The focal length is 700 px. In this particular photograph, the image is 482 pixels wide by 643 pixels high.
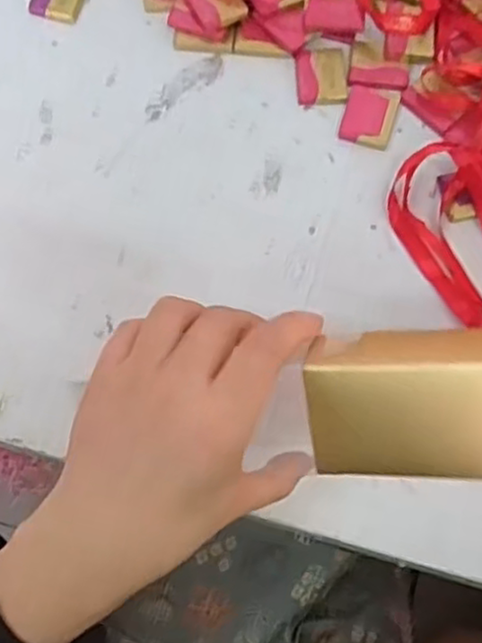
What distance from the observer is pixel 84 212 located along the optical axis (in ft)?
1.481

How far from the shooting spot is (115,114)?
1.585ft

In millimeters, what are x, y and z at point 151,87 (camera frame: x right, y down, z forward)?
(-58, -147, 490)

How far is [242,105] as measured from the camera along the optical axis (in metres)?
0.485

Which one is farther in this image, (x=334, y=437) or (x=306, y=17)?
(x=306, y=17)

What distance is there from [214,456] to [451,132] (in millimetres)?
299

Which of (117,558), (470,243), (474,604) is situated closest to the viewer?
(117,558)

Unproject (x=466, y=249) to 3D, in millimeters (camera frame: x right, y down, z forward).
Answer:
(139, -41, 442)

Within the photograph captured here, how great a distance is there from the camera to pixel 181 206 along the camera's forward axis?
45.2 centimetres

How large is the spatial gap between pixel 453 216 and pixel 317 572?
0.255m

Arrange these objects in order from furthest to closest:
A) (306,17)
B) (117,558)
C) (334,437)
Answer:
(306,17), (334,437), (117,558)

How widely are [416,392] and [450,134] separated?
0.819 ft

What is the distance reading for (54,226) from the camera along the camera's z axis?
0.450m

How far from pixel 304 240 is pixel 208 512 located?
0.211 m

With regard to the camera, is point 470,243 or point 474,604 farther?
point 474,604

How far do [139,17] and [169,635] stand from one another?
0.416 m

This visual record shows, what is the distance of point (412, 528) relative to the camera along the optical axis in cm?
37.3

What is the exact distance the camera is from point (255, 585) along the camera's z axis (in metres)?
0.464

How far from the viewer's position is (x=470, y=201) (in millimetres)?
446

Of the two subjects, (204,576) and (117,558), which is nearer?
(117,558)

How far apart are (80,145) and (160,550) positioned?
29.1cm

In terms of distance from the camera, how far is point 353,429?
0.292 meters

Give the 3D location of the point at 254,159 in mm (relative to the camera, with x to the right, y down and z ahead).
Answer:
(9, -98, 467)
